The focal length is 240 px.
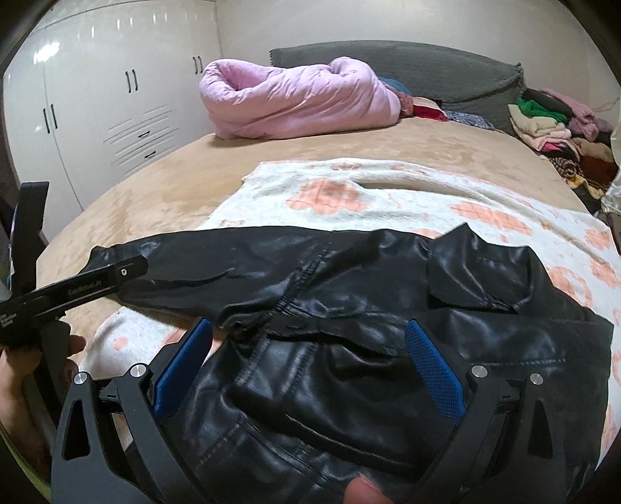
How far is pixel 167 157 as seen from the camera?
99.5 cm

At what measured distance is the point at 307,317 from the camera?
0.685 ft

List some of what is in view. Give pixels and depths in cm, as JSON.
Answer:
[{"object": "white fleece blanket", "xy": [388, 194], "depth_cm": 41.2}]

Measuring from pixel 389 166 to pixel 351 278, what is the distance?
32.5 cm

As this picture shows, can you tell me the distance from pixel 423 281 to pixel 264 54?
2.52 meters

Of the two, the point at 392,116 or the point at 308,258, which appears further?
the point at 392,116

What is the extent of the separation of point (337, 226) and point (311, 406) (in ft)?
0.85

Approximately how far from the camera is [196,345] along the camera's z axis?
92mm

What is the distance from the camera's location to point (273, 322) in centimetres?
19.1

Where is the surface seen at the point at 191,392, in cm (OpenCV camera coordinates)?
(-9.8, 11.6, 15.8)

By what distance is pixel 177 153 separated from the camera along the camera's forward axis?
3.280ft

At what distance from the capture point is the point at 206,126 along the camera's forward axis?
2096 millimetres

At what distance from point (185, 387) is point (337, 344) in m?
0.12

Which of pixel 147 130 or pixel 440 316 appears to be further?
pixel 147 130

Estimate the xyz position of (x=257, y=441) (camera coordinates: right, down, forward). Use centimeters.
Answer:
(-3.8, 13.8, 13.4)

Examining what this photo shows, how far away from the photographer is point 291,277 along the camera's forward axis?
0.805 feet

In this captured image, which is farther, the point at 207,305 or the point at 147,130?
the point at 147,130

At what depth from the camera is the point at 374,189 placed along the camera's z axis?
42.7 centimetres
